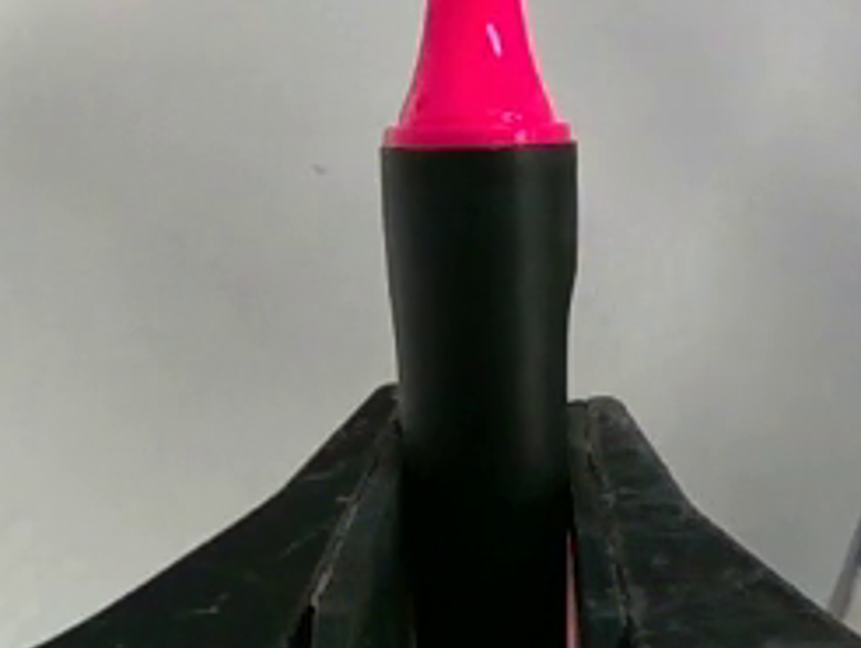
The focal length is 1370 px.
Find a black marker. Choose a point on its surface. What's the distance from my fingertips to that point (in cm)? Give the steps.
Where the fingertips would meet: at (498, 418), depth ≈ 14.9 cm
Black marker: at (481, 635), depth ≈ 11.8 cm
Ahead = object depth - fingertip depth = 11.8 - 14.9 = -3.1 cm
Right of the fingertips ≈ 0.0 cm
Down from the fingertips ≈ 1.5 cm
Distance = sqrt(ahead^2 + right^2 + down^2) = sqrt((-3.1)^2 + 0.0^2 + 1.5^2) = 3.4 cm
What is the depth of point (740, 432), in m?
0.409
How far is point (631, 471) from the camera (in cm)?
11.6
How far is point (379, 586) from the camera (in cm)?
9.6
